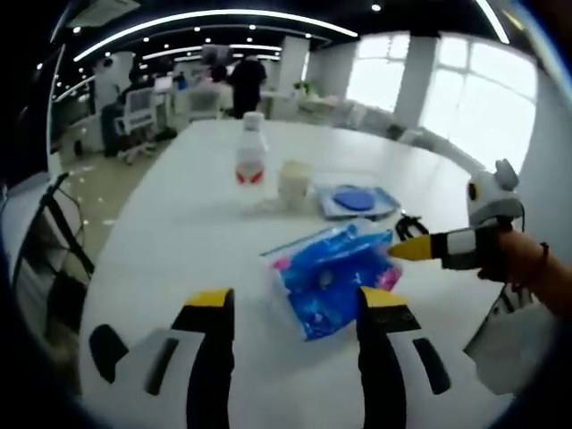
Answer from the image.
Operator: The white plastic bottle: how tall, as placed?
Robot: About 6.6 inches
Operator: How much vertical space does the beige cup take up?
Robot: About 3.0 inches
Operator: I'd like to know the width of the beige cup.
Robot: About 2.1 inches
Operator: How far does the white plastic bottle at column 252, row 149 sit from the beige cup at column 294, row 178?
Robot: About 3.5 inches
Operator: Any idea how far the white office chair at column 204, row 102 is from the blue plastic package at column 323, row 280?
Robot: About 99.3 inches
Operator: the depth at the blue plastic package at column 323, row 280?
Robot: About 6.2 inches
